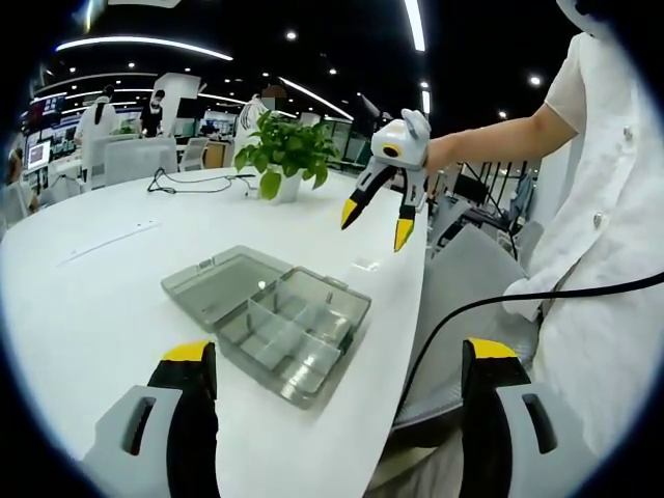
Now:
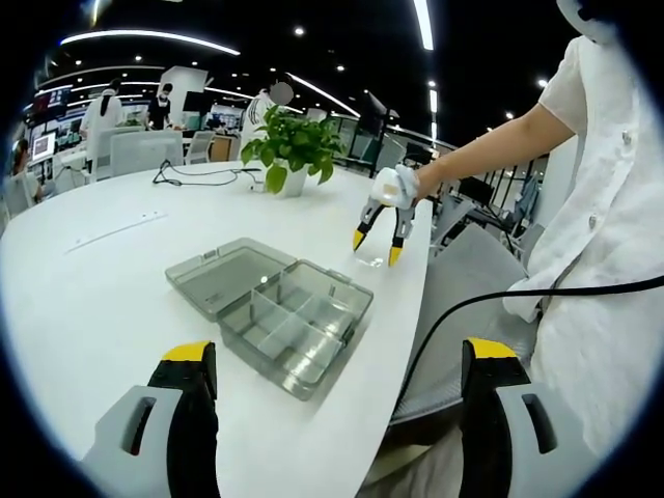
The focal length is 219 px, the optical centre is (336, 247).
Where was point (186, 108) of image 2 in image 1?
[180, 115]
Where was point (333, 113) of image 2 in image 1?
[326, 117]
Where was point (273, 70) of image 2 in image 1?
[266, 74]
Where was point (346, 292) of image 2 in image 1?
[343, 298]
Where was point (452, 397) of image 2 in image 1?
[454, 402]
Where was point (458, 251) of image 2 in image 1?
[454, 253]
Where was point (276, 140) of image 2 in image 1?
[269, 146]
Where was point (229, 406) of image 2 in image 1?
[229, 416]
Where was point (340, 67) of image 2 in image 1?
[333, 71]
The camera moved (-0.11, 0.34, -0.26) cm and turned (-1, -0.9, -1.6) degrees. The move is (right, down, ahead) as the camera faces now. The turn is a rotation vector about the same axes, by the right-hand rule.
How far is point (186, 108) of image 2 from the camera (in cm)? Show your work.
Match in image 1: (180, 115)
Lens distortion: too large to triangulate
Estimated depth ≈ 229.3 cm
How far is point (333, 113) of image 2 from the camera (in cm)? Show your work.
Match in image 1: (326, 117)
Lens distortion: too large to triangulate
Estimated depth ≈ 504.9 cm
